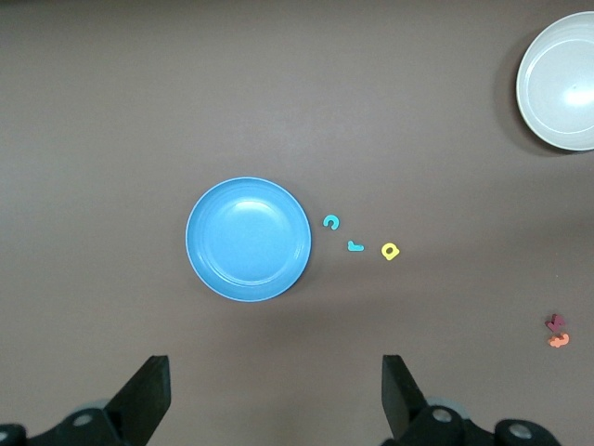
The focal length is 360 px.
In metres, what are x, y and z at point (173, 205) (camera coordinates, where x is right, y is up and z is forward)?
(-0.208, 0.035, 0.588)

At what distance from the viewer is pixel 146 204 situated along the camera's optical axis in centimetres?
59.0

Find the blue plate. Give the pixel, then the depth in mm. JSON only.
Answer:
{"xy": [249, 239], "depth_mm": 586}

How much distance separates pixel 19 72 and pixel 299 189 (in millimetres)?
486

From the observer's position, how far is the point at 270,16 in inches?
21.73

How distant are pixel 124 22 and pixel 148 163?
0.22m

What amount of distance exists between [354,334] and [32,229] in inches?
22.36

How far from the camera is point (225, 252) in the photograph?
589mm

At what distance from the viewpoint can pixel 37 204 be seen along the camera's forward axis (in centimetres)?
59.6

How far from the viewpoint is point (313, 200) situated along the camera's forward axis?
580 mm

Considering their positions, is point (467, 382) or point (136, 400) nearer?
point (136, 400)

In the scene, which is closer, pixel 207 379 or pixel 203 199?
pixel 203 199

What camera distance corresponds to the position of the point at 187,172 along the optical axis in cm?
58.2

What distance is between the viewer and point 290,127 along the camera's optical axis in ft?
1.87

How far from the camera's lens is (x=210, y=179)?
1.909 feet

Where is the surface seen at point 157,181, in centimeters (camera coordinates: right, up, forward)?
(-23.2, 7.4, 58.5)

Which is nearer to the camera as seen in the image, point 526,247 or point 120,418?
point 120,418

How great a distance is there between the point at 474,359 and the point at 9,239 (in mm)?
810
